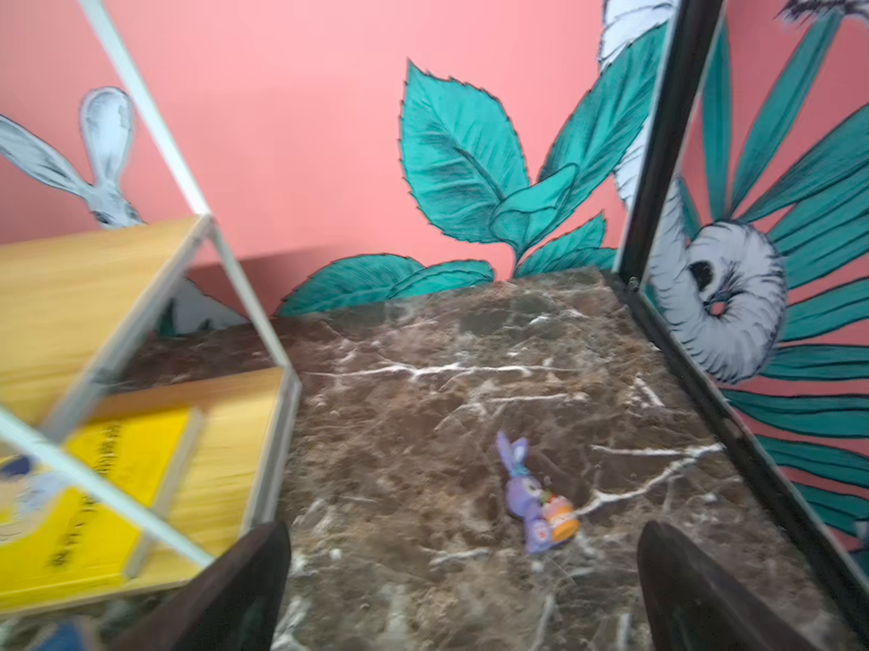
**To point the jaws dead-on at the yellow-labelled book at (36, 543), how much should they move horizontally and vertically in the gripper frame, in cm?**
It's 33.3 centimetres left and 17.6 centimetres down in the gripper's frame.

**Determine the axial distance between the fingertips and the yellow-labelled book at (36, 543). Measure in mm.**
121 millimetres from the fingertips.

